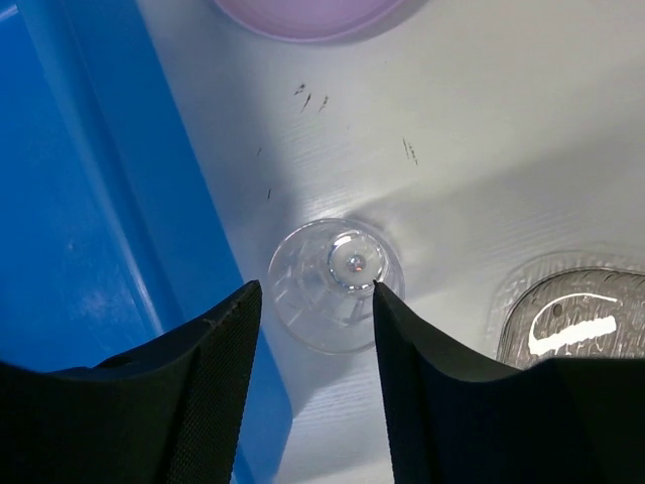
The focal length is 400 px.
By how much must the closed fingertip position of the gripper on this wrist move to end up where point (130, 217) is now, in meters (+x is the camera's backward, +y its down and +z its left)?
(-0.048, -0.030, 0.095)

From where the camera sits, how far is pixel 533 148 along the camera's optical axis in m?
0.28

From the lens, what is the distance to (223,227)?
1.093 feet

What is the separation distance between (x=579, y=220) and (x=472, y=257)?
78mm

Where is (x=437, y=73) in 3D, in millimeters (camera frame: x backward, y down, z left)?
(-287, -121, -78)

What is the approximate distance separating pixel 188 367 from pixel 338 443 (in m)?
0.31

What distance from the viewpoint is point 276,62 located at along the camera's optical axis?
1.021 ft

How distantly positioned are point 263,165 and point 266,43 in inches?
3.76

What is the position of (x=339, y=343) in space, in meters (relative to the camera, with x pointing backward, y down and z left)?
(-0.330, 0.087, -0.006)

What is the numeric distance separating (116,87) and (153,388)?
213 millimetres

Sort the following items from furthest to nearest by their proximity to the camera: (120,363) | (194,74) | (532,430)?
1. (194,74)
2. (120,363)
3. (532,430)

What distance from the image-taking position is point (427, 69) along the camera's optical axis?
0.945 feet

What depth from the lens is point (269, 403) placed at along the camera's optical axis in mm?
286

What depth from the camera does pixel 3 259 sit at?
39.2 centimetres

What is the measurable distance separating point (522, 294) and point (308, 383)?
18.7 cm

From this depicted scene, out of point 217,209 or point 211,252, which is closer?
point 211,252

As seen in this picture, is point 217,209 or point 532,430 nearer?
point 532,430

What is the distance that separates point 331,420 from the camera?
0.34m

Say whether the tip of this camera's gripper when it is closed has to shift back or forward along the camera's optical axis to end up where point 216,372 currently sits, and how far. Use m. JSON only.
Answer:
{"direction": "back", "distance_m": 0.054}

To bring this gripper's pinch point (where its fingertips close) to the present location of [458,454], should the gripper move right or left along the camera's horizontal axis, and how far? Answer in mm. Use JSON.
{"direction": "right", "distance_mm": 25}

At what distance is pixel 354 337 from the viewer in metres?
0.33

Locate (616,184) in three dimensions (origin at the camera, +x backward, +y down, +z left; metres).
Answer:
(-0.272, -0.038, -0.198)

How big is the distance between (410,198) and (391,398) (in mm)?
212

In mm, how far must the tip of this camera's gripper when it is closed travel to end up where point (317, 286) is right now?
180

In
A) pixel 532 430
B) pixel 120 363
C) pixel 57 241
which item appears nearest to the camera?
pixel 532 430

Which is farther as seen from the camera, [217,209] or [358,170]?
[217,209]

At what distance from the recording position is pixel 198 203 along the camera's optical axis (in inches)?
11.32
